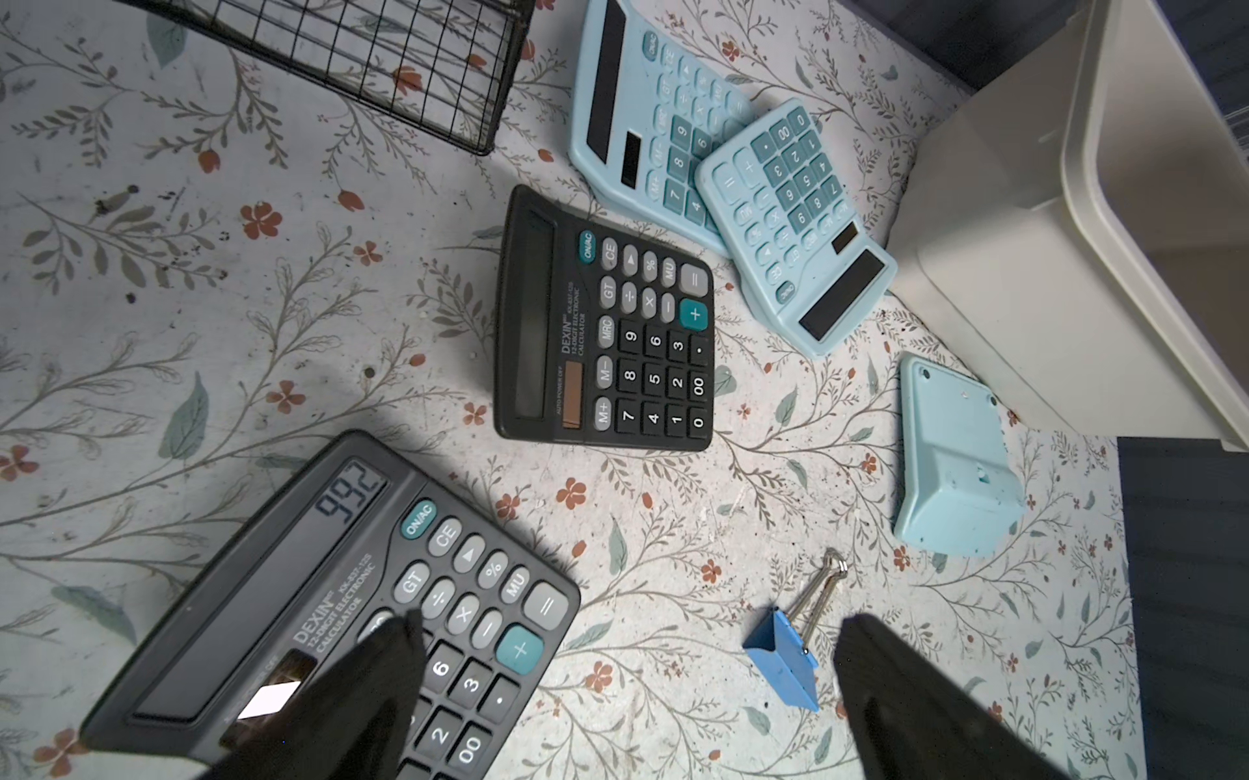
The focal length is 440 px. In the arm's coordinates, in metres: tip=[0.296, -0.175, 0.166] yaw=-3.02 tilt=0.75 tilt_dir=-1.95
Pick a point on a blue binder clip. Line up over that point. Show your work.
Blue binder clip: pixel (774, 645)
Going straight down, the gripper lands at: (513, 544)
Error right in the picture ≈ 0.161 m
Error up in the picture ≈ -0.066 m
Picture right, in the arm's axes = (cos(yaw), sin(yaw)) = (cos(-3.02), sin(-3.02)) = (-0.993, -0.121)
Picture up, in the arm's axes = (-sin(yaw), cos(yaw)) = (0.121, -0.993)
Move = error right × picture right + error up × picture up = 0.161 × (-0.993, -0.121) + (-0.066) × (0.121, -0.993) = (-0.168, 0.046) m
Target = tip + move = (0.296, -0.175) + (-0.168, 0.046) = (0.128, -0.129) m
Distance to move = √((-0.168)² + 0.046²) = 0.174 m
Lined up to begin with (within 0.02 m)? 0.174 ≥ 0.02, so no
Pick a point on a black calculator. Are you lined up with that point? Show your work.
Black calculator: pixel (605, 359)
Going straight down, the gripper lands at: (513, 544)
Error right in the picture ≈ 0.044 m
Error up in the picture ≈ 0.090 m
Picture right, in the arm's axes = (cos(yaw), sin(yaw)) = (cos(-3.02), sin(-3.02)) = (-0.993, -0.121)
Picture up, in the arm's axes = (-sin(yaw), cos(yaw)) = (0.121, -0.993)
Move = error right × picture right + error up × picture up = 0.044 × (-0.993, -0.121) + 0.090 × (0.121, -0.993) = (-0.033, -0.095) m
Target = tip + move = (0.296, -0.175) + (-0.033, -0.095) = (0.263, -0.270) m
Distance to move = √((-0.033)² + (-0.095)²) = 0.101 m
Lined up (within 0.02 m)? 0.101 ≥ 0.02, so no
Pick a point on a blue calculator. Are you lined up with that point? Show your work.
Blue calculator: pixel (817, 272)
Going straight down, the gripper lands at: (513, 544)
Error right in the picture ≈ 0.202 m
Error up in the picture ≈ 0.163 m
Picture right, in the arm's axes = (cos(yaw), sin(yaw)) = (cos(-3.02), sin(-3.02)) = (-0.993, -0.121)
Picture up, in the arm's axes = (-sin(yaw), cos(yaw)) = (0.121, -0.993)
Move = error right × picture right + error up × picture up = 0.202 × (-0.993, -0.121) + 0.163 × (0.121, -0.993) = (-0.181, -0.186) m
Target = tip + move = (0.296, -0.175) + (-0.181, -0.186) = (0.115, -0.361) m
Distance to move = √((-0.181)² + (-0.186)²) = 0.260 m
Lined up (within 0.02 m)? 0.260 ≥ 0.02, so no
